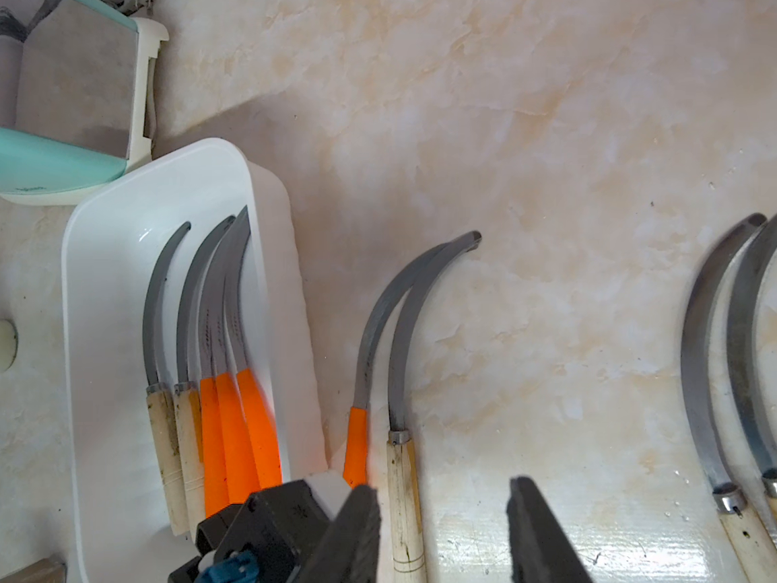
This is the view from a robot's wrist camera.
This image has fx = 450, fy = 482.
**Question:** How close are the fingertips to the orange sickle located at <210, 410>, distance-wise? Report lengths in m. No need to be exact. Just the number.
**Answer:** 0.42

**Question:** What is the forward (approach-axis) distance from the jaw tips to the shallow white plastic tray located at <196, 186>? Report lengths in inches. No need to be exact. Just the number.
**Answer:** 14

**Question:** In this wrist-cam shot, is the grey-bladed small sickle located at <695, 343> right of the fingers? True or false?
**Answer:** true

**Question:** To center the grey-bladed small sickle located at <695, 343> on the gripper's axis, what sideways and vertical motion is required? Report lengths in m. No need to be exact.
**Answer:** 0.16 right, then 0.10 down

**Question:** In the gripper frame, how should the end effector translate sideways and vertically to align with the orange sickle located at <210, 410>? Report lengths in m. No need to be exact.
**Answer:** 0.23 left, then 0.24 down

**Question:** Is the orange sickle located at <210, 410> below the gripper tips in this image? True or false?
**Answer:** false

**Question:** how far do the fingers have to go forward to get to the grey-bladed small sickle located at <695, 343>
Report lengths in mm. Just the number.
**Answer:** 182

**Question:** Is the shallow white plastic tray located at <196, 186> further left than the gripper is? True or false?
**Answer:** true

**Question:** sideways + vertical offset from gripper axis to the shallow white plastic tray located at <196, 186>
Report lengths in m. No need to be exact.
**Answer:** 0.24 left, then 0.05 down

